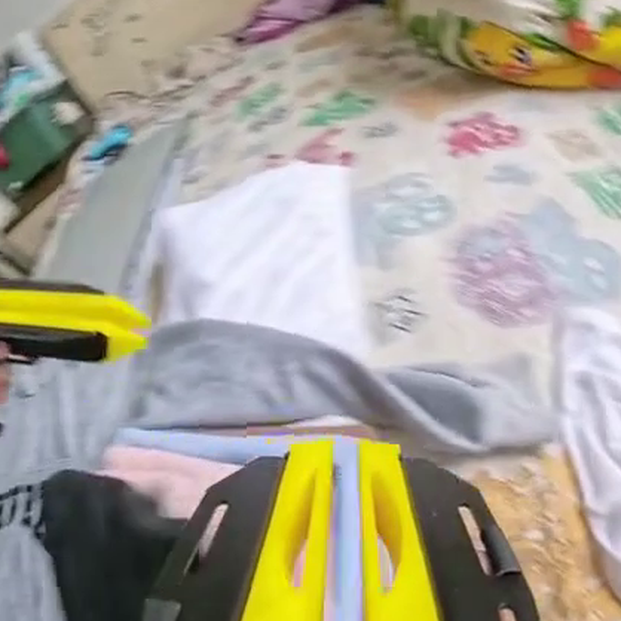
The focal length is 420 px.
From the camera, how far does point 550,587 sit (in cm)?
21.9

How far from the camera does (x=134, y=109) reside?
141.8cm

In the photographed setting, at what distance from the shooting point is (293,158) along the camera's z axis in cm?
74.8

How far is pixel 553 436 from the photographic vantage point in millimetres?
287

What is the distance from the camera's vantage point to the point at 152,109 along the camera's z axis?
1384 millimetres

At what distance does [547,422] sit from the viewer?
0.964 feet

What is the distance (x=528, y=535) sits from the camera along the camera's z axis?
250 mm

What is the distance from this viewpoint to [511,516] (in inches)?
10.41
